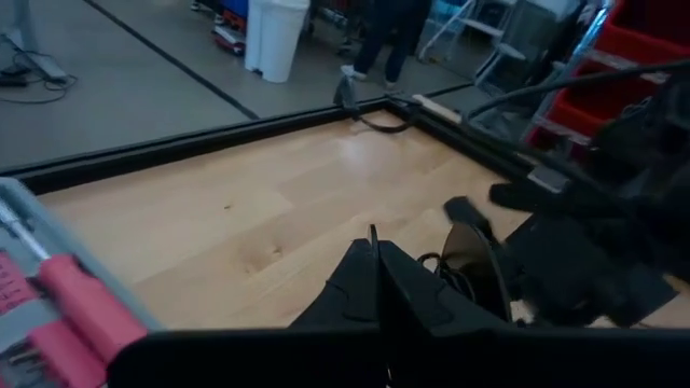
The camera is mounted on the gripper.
pixel x=247, y=149 vs pixel x=21, y=63 closest: pixel x=247, y=149
depth reading for pixel x=362, y=267: 0.08 m
distance from camera to pixel x=521, y=113: 2.86 m
pixel x=165, y=32 z-depth: 2.97 m
range to pixel x=280, y=102: 2.49 m
measured depth of pixel x=118, y=329: 0.19 m
